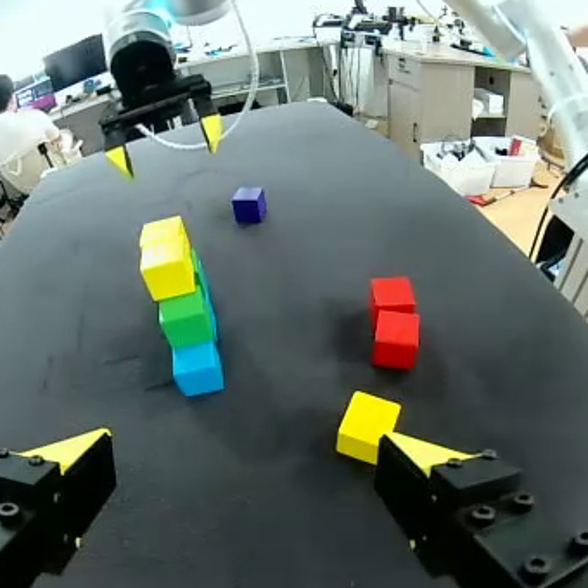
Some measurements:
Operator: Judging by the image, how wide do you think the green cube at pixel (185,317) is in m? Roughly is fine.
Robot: Approximately 0.04 m.
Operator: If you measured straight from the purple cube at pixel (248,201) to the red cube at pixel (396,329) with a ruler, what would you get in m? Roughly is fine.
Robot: Approximately 0.23 m.
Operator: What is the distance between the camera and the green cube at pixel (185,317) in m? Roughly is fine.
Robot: Approximately 0.24 m.
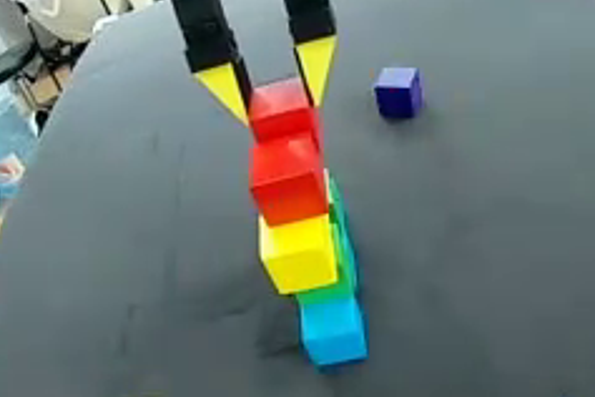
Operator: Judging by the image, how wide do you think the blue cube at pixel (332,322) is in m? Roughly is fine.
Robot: Approximately 0.03 m.
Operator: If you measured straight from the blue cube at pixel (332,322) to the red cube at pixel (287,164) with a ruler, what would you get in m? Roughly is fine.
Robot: Approximately 0.09 m.
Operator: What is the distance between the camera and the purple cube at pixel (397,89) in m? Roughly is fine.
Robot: Approximately 0.42 m.
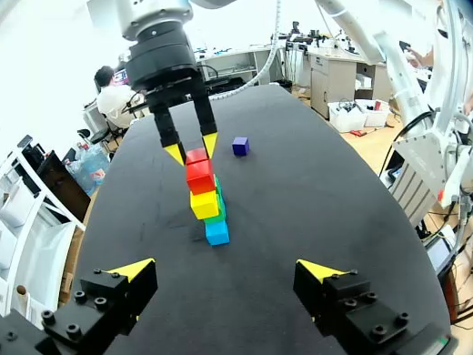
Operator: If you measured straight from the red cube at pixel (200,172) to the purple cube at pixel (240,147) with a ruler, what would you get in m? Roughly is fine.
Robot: Approximately 0.21 m.
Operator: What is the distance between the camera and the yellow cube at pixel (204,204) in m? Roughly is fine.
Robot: Approximately 0.24 m.
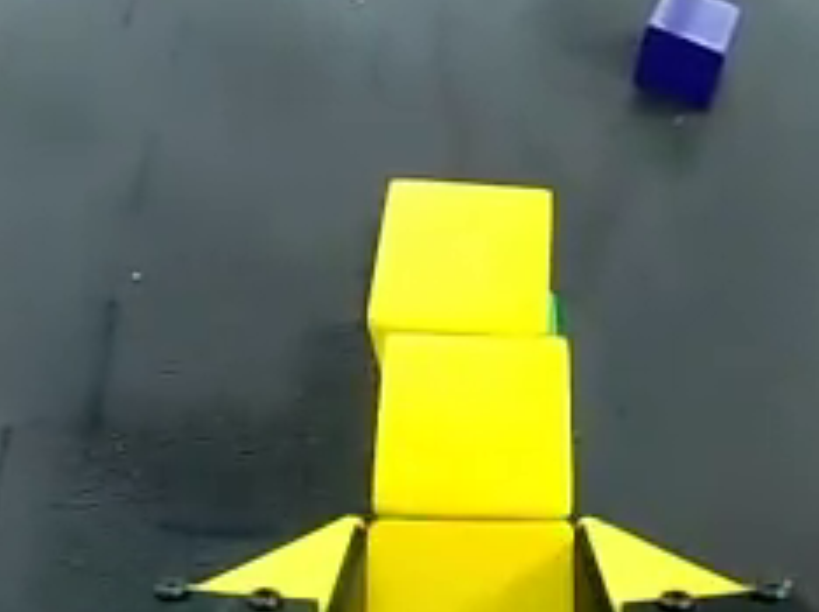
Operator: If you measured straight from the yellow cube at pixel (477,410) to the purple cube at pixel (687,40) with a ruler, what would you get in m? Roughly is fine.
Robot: Approximately 0.18 m.
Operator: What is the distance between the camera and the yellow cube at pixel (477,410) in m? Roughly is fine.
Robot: Approximately 0.11 m.
